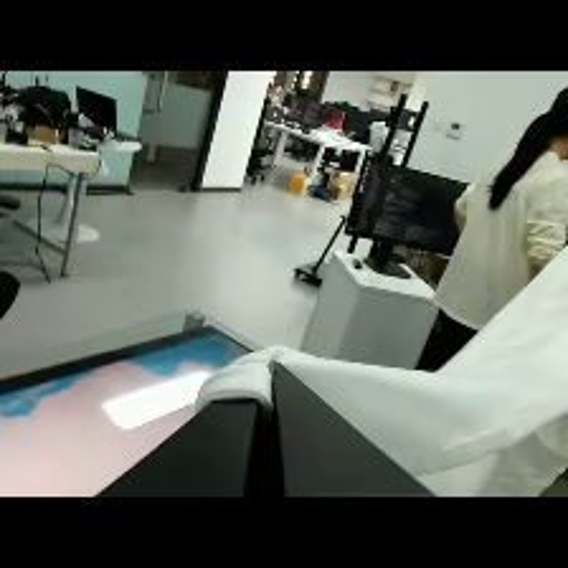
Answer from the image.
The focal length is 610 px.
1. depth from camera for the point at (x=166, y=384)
128.3 cm.
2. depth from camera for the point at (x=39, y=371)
120.0 cm.
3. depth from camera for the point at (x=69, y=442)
104.0 cm.
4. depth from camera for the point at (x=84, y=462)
100.7 cm.
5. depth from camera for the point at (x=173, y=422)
115.9 cm.
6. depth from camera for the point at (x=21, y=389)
113.7 cm.
